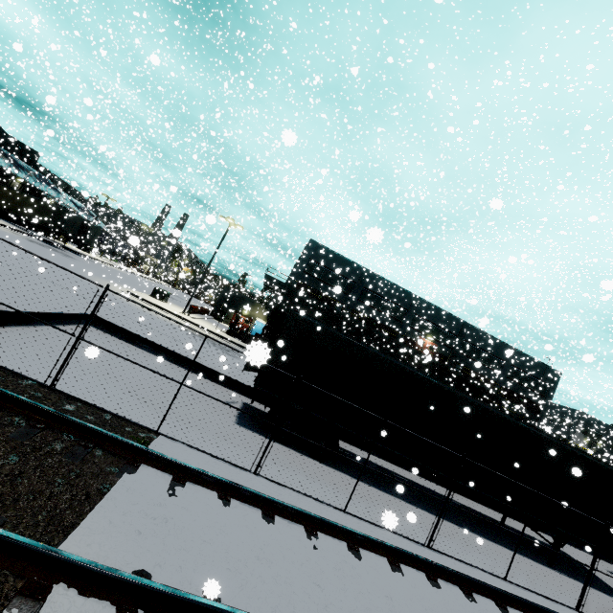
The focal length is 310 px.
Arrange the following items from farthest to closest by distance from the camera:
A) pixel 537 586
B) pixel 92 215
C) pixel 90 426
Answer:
1. pixel 92 215
2. pixel 537 586
3. pixel 90 426

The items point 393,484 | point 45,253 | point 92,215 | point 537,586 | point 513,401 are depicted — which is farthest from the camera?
point 92,215

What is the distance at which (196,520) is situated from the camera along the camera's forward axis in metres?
3.99

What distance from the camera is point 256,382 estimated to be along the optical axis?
1009 cm

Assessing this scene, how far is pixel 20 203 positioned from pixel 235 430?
4244 cm

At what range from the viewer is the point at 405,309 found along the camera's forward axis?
41.3 meters

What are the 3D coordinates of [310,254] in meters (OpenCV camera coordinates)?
(0.56, -6.74, 39.56)

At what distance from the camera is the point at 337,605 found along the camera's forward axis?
3721mm

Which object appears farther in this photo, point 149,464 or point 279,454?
point 279,454

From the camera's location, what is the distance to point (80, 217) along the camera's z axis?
37281 mm

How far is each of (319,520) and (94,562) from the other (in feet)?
11.2

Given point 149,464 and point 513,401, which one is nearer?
point 149,464

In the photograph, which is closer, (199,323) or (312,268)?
(199,323)

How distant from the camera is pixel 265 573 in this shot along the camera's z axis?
3.69m

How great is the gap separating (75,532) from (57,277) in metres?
19.7

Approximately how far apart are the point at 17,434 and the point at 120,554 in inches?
89.2

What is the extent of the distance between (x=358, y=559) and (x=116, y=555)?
360 centimetres

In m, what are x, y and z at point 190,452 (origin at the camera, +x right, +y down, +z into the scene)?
(-2.12, 2.66, 5.57)

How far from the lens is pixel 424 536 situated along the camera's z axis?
23.6ft

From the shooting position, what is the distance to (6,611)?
2225 mm

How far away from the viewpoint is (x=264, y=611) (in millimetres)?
3182

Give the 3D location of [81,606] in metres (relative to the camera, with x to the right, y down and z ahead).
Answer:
(-1.80, 2.41, 2.46)

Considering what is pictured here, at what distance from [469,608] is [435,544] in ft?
5.45
